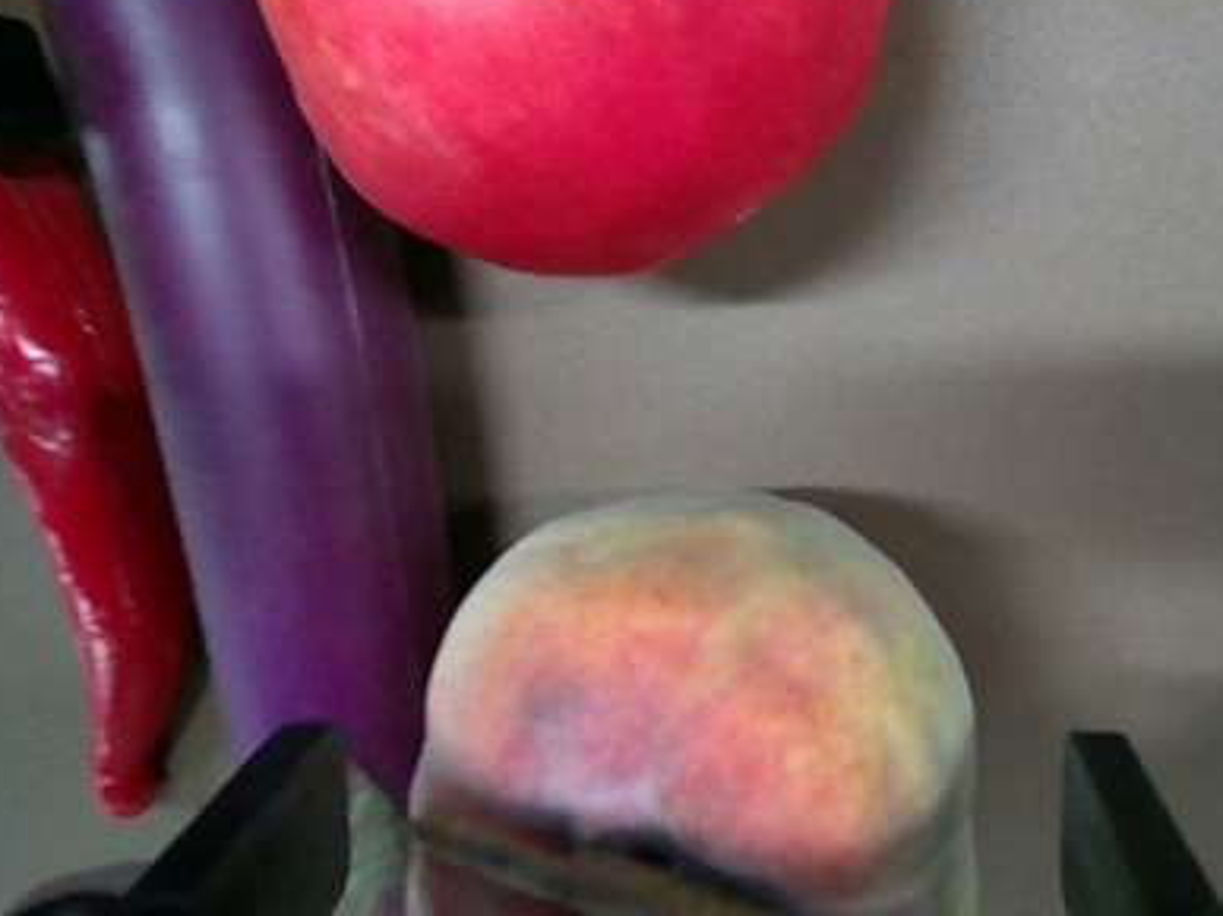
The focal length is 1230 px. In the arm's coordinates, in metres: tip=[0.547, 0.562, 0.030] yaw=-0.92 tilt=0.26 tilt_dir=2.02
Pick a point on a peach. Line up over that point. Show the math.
Peach: at (699, 687)
Going straight down, the gripper lands at: (714, 759)
Offset right in the picture ≈ 0.007 m
Offset up in the picture ≈ 0.020 m
Picture right, in the arm's axes = (cos(yaw), sin(yaw)) = (cos(-0.92), sin(-0.92)) = (0.606, -0.796)
Picture up, in the arm's axes = (-sin(yaw), cos(yaw)) = (0.796, 0.606)
Move = offset right × picture right + offset up × picture up = 0.007 × (0.606, -0.796) + 0.020 × (0.796, 0.606) = (0.020, 0.007) m
Goal = tip + move = (0.547, 0.562) + (0.020, 0.007) = (0.567, 0.569) m
Length of the move = √(0.020² + 0.007²) = 0.021 m
Lined up before the move (within 0.02 m)? 0.021 ≥ 0.02, so no
